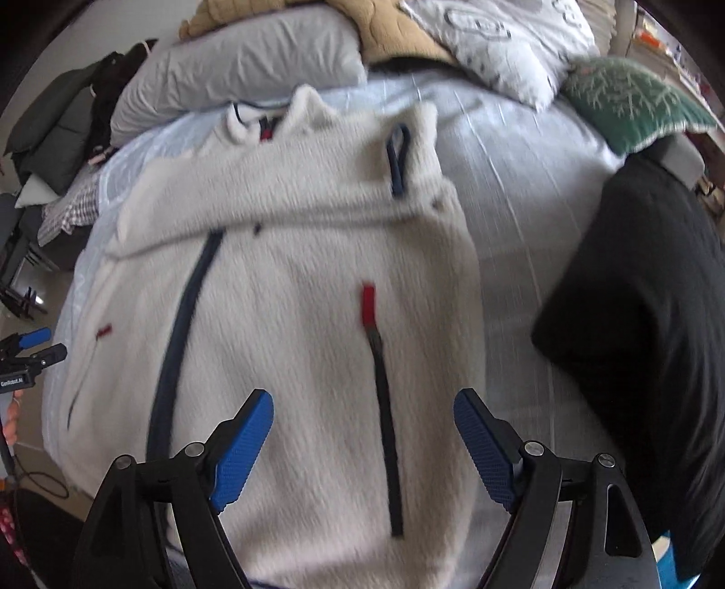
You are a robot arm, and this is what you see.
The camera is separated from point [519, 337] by 186 mm.
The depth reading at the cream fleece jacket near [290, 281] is 244 mm.
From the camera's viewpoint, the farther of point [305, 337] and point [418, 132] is point [418, 132].
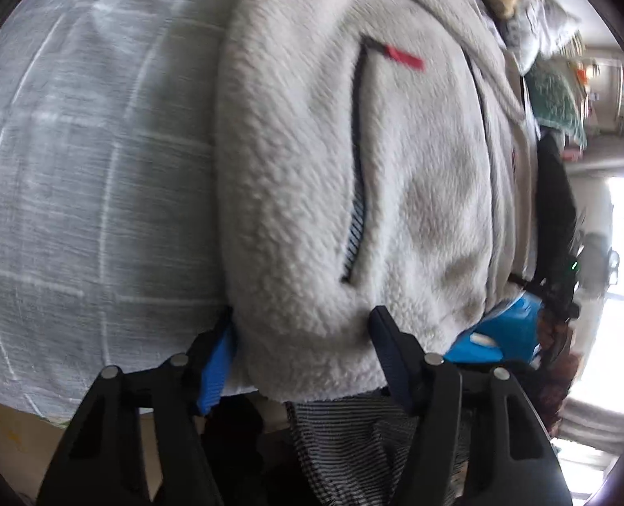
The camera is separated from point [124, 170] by 72 mm.
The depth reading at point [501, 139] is 268 mm.
